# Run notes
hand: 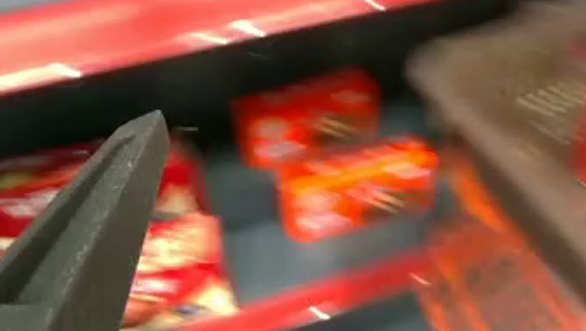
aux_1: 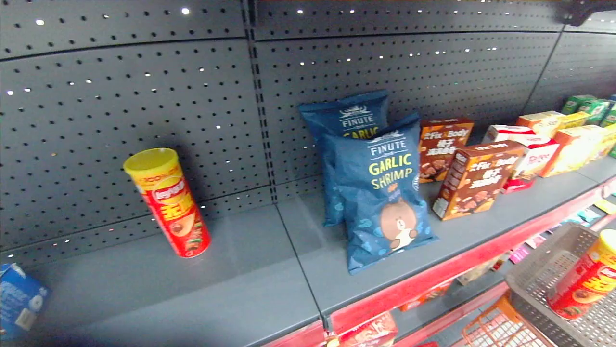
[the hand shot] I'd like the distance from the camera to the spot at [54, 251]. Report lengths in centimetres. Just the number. 8.9
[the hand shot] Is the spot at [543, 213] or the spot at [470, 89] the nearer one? spot at [543, 213]
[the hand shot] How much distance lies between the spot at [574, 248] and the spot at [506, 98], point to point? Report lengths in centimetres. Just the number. 12.8
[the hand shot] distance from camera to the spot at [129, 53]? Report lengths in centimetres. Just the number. 32.9
